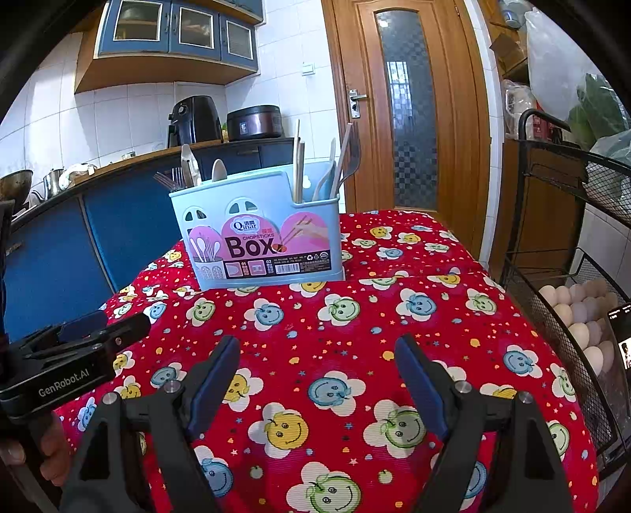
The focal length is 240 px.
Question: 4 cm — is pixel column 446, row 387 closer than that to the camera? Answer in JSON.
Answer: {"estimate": false}

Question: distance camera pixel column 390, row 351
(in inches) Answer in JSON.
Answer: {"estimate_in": 7.0}

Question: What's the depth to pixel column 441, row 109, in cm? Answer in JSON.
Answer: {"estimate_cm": 95.7}

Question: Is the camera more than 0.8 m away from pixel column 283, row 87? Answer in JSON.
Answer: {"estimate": true}

